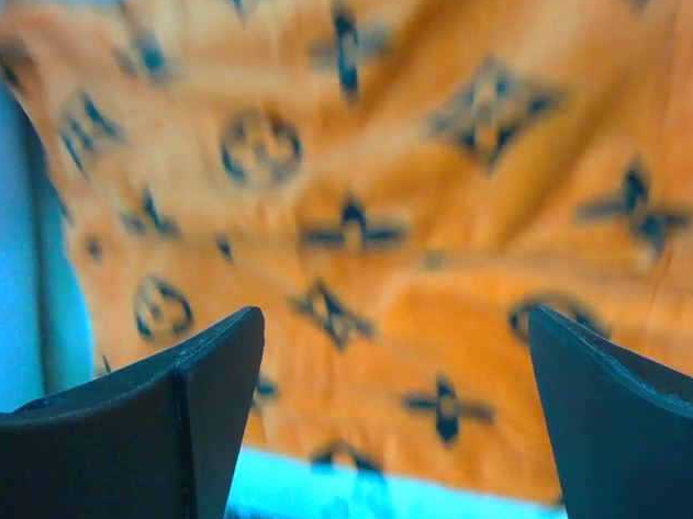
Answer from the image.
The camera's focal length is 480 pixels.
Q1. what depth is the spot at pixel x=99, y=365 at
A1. 17.1 inches

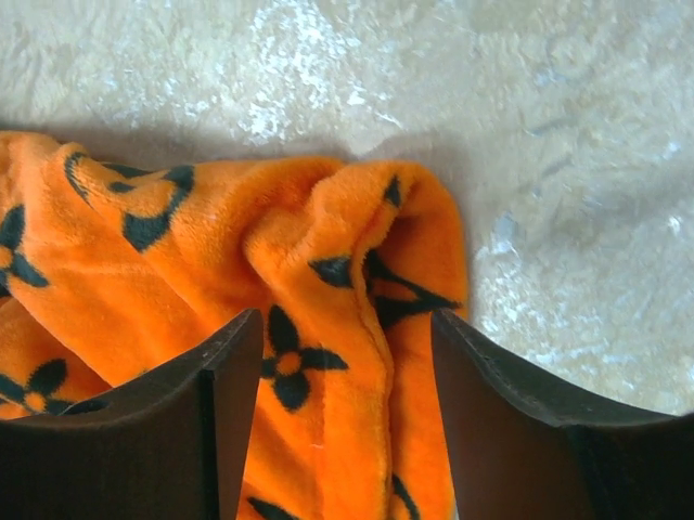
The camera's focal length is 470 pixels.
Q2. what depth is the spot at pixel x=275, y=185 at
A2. 6.6 inches

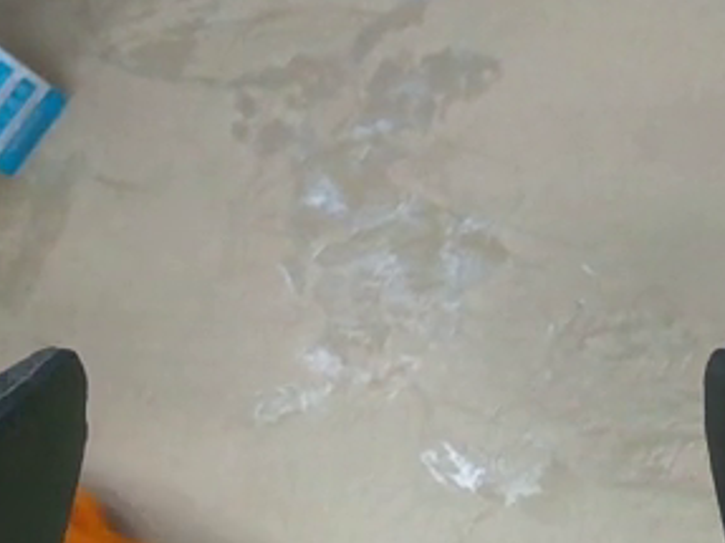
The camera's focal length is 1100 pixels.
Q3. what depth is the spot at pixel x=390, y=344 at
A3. 16.3 inches

